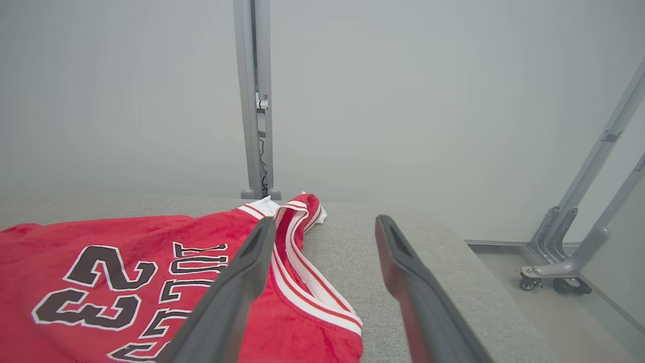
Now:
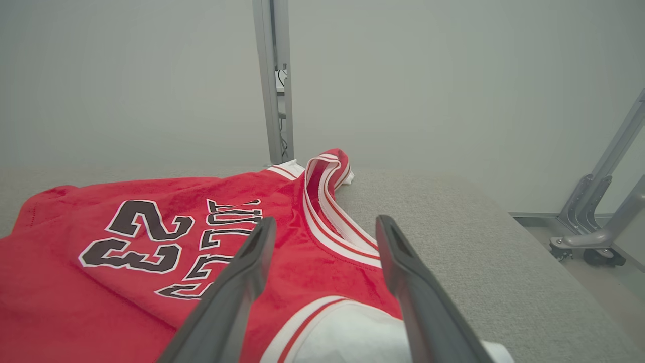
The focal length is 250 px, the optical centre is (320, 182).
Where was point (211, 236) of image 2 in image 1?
[172, 288]
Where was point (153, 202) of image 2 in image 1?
[115, 249]
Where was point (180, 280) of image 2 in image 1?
[136, 338]
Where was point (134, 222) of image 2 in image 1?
[94, 270]
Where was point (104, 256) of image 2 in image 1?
[58, 310]
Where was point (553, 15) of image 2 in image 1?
[521, 59]
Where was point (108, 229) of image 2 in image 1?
[66, 278]
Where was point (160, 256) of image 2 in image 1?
[118, 309]
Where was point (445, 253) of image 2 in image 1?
hidden
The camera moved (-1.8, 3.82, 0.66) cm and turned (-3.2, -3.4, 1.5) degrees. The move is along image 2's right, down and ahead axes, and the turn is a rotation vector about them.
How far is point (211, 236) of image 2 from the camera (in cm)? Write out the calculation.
Match in image 1: (172, 288)
Lens distortion: small
With the camera's turn undone = (172, 288) rotated by (3.2, 3.4, -1.5) degrees = (197, 272)
Shift in y = 272 - 236 = 36 px
Pixels from centre = 272 - 182 = 90 px
Depth = (focal length * move down - pixels from centre * move ahead) / shift = (250 * 3.82 - 90 * 0.66) / 36 = (955 - 59.4) / 36 = 895.6 / 36 = 24.9 cm
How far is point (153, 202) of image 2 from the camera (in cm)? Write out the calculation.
Match in image 1: (115, 249)
Lens distortion: small
With the camera's turn undone = (115, 249) rotated by (3.2, 3.4, -1.5) degrees = (143, 236)
Shift in y = 236 - 202 = 34 px
Pixels from centre = 236 - 182 = 54 px
Depth = (focal length * move down - pixels from centre * move ahead) / shift = (250 * 3.82 - 54 * 0.66) / 34 = (955 - 35.64) / 34 = 919.36 / 34 = 27.0 cm
